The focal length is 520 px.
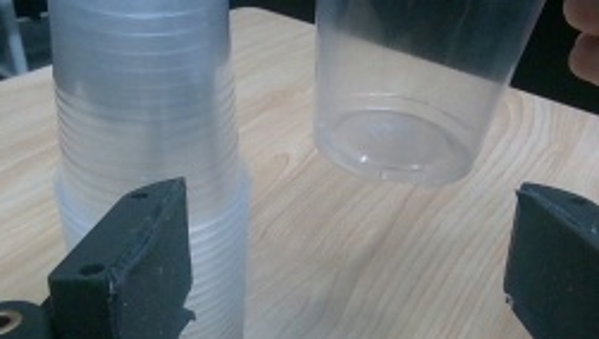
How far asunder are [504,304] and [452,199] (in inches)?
3.89

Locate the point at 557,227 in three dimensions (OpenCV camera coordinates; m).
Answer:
(0.044, 0.010, 0.088)

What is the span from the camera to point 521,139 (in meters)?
0.450

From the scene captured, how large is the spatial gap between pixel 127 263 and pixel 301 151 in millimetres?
328

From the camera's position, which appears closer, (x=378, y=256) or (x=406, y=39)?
(x=406, y=39)

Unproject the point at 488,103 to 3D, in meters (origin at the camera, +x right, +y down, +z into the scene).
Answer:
(0.052, -0.018, 0.144)

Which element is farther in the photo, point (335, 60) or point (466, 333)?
point (466, 333)

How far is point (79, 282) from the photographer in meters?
0.068

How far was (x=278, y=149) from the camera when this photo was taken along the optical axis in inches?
15.70

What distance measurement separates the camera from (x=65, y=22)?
0.481 ft

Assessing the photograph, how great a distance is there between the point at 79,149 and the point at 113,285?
4.12 inches

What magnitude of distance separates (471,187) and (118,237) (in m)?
0.336

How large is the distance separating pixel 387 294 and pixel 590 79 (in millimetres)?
147

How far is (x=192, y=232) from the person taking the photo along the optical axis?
176 mm

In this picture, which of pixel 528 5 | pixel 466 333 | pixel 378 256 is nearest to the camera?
pixel 528 5

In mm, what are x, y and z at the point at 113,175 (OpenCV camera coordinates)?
(-58, 2, 161)

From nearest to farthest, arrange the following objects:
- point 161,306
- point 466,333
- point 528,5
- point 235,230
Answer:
point 161,306, point 528,5, point 235,230, point 466,333

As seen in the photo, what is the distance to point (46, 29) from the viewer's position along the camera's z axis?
2.106 meters

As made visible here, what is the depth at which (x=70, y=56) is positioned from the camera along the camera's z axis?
5.92 inches

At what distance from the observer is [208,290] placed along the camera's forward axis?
19.4 cm

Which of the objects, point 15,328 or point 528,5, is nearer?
point 15,328

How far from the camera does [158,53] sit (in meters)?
0.148
